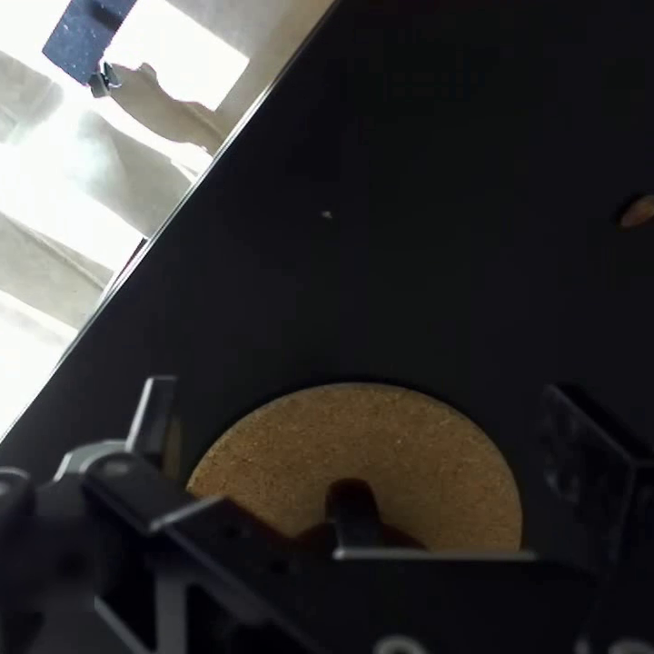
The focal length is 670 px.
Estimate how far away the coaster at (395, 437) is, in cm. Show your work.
True size ≈ 15.8 cm
Opposite edges: (196, 466), (510, 467)
Size in pixels = √((510 − 196)² + (467 − 466)²) = 314 px
Depth = focal length × true size / size in pixels = 670 × 15.8 / 314 = 33.7 cm
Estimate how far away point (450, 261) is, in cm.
31.0
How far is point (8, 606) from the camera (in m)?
0.09
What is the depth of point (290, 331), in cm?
32.2
